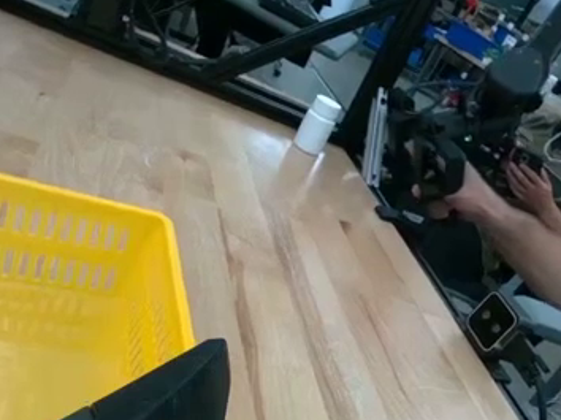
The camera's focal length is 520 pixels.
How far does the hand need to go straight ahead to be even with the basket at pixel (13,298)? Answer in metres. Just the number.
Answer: 0.142
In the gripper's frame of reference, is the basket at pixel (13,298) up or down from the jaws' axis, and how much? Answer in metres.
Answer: down: 0.051
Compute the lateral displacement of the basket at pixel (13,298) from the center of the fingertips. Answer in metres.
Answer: left: 0.182
